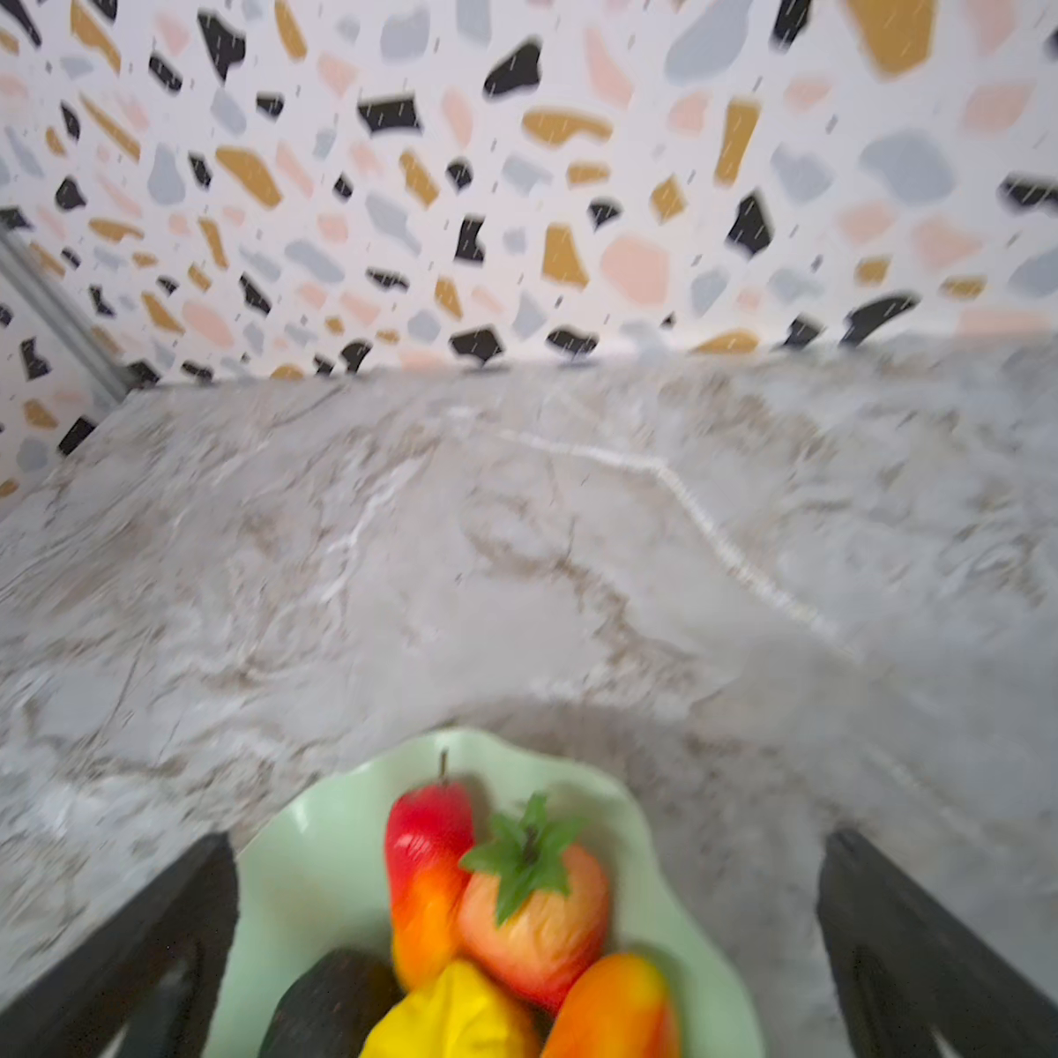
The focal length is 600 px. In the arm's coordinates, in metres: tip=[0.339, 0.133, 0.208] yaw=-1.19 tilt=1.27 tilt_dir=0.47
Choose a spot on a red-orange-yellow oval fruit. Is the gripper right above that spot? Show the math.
Red-orange-yellow oval fruit: pixel (616, 1019)
Where the gripper would land: (638, 1006)
Error right in the image ≈ -0.007 m
Error up in the image ≈ -0.003 m
Image right, in the arm's axes = (cos(yaw), sin(yaw)) = (cos(-1.19), sin(-1.19)) = (0.372, -0.928)
Image up, in the arm's axes = (-sin(yaw), cos(yaw)) = (0.928, 0.372)
Move = error right × image right + error up × image up = -0.007 × (0.372, -0.928) + (-0.003) × (0.928, 0.372) = (-0.005, 0.005) m
New position = tip + move = (0.339, 0.133) + (-0.005, 0.005) = (0.334, 0.138) m
Length of the move = √((-0.005)² + 0.005²) = 0.007 m
Lined up (within 0.02 m)? 0.007 < 0.02, so yes
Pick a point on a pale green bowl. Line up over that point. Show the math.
Pale green bowl: pixel (310, 868)
Where the gripper would land: (638, 1006)
Error right in the image ≈ -0.138 m
Error up in the image ≈ 0.053 m
Image right, in the arm's axes = (cos(yaw), sin(yaw)) = (cos(-1.19), sin(-1.19)) = (0.372, -0.928)
Image up, in the arm's axes = (-sin(yaw), cos(yaw)) = (0.928, 0.372)
Move = error right × image right + error up × image up = -0.138 × (0.372, -0.928) + 0.053 × (0.928, 0.372) = (-0.002, 0.148) m
New position = tip + move = (0.339, 0.133) + (-0.002, 0.148) = (0.337, 0.281) m
Length of the move = √((-0.002)² + 0.148²) = 0.148 m
Lined up before moving (within 0.02 m)? 0.148 ≥ 0.02, so no
